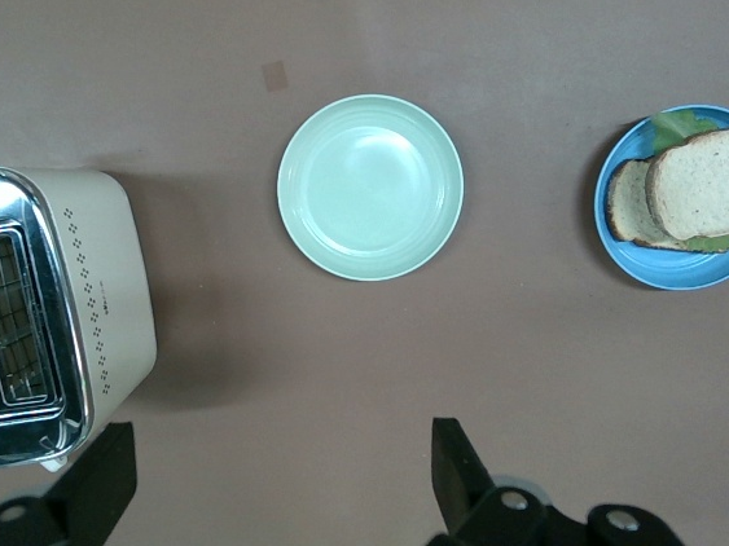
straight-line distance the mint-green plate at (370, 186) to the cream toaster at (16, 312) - 360 millimeters
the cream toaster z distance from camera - 420 millimeters
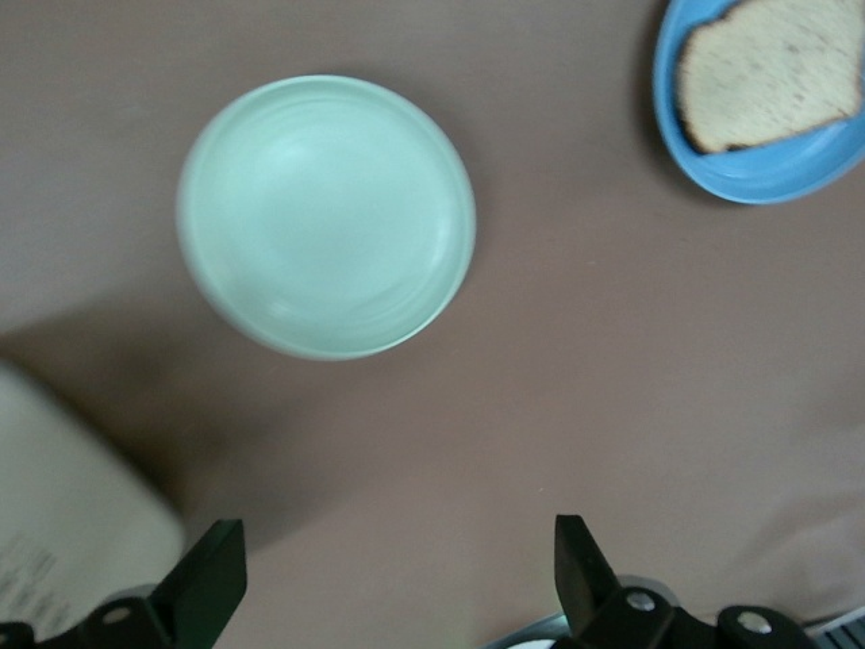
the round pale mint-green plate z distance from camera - 381 millimeters
